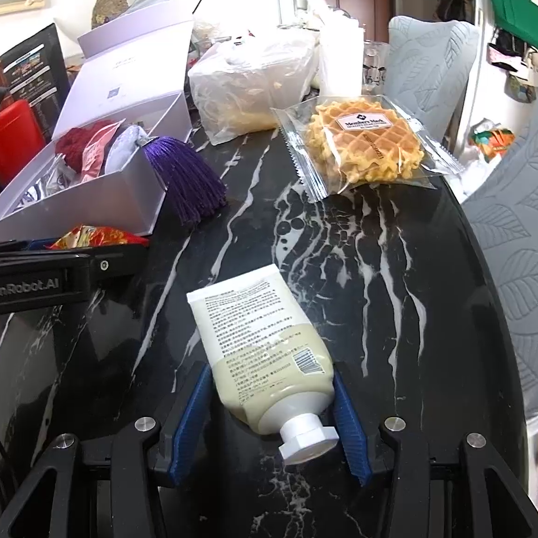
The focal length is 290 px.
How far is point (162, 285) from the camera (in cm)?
17.2
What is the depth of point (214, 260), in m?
0.179
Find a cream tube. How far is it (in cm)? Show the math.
Pixel: (272, 366)
Edges: (216, 387), (326, 349)
Apparent span = √((326 - 216)² + (387 - 349)²) = 116 px
Real span ≈ 4.7 cm
Depth = focal length · real span / apparent span = 290 · 4.7 / 116 = 11.8 cm
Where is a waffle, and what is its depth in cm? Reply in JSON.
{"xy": [378, 154], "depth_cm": 16.6}
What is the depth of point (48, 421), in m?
0.119
